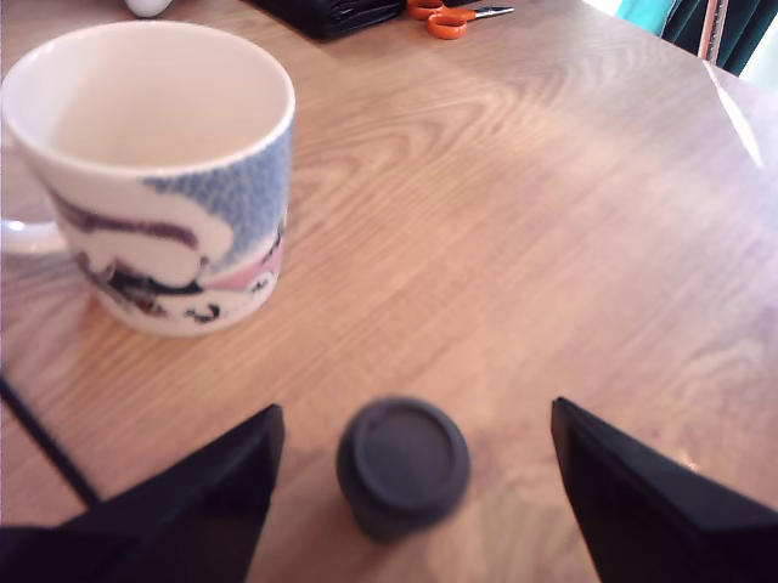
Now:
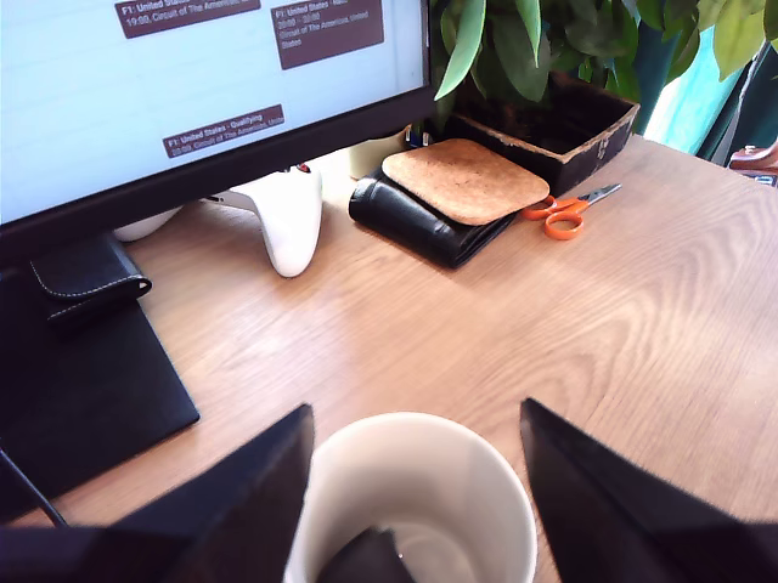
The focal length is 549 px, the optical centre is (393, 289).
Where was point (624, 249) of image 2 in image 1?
[500, 55]
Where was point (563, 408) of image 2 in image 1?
[400, 156]
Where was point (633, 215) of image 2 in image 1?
[518, 33]
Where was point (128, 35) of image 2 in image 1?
out of view
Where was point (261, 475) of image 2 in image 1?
on the gripper
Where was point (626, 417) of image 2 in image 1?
[460, 170]
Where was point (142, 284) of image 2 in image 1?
out of view
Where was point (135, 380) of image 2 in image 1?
out of view
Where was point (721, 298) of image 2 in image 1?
[580, 102]
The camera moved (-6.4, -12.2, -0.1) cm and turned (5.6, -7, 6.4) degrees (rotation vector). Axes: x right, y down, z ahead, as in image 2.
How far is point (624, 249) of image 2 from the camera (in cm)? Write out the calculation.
Same point in image 1: (500, 55)
Lens distortion: small
Corrected for the turn = (500, 55) rotated by (-5.6, 7, -6.4) degrees = (542, 96)
Parallax in y = 96 - 249 = -153 px
Pixels from centre = 96 - 289 = -193 px
Depth = (focal length · move down - pixels from centre · move ahead) / parallax = (549 · (-12.2) - (-193) · (-0.1)) / (-153) = (-6697.8 - 19.3) / (-153) = -6717.1 / (-153) = 43.9 cm
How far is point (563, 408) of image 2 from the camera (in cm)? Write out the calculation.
Same point in image 1: (400, 156)
Lens distortion: small
Corrected for the turn = (400, 156) rotated by (-5.6, 7, -6.4) degrees = (455, 207)
Parallax in y = 207 - 408 = -201 px
Pixels from centre = 207 - 289 = -82 px
Depth = (focal length · move down - pixels from centre · move ahead) / parallax = (549 · (-12.2) - (-82) · (-0.1)) / (-201) = (-6697.8 - 8.2) / (-201) = -6706 / (-201) = 33.4 cm
